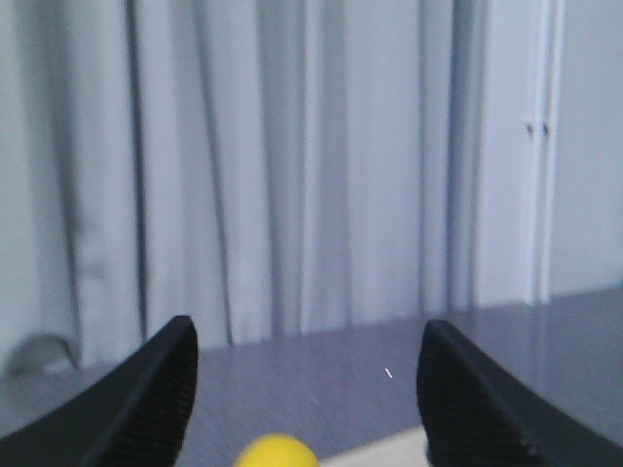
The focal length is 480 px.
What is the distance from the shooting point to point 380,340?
75.7 cm

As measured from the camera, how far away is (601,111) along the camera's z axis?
104.0cm

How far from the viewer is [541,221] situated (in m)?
0.99

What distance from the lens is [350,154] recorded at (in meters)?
0.81

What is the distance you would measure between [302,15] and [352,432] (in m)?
0.57

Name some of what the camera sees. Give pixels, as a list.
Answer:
- lemon (278, 453)

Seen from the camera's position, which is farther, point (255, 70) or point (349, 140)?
point (349, 140)

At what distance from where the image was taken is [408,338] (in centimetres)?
76.9

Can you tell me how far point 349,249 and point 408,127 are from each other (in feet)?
0.76

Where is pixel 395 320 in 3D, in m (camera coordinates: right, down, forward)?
(0.148, 0.189, 0.850)

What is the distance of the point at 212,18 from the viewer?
68.0 centimetres

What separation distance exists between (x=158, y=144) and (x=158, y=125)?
0.99 inches

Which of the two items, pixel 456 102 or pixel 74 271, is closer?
pixel 74 271

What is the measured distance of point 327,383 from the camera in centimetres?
60.1

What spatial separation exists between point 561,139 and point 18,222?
0.98 m

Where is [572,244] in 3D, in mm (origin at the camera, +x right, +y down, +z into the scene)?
(571, 68, 1060)

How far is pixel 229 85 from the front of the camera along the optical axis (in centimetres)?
68.9

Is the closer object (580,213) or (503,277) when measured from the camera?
(503,277)
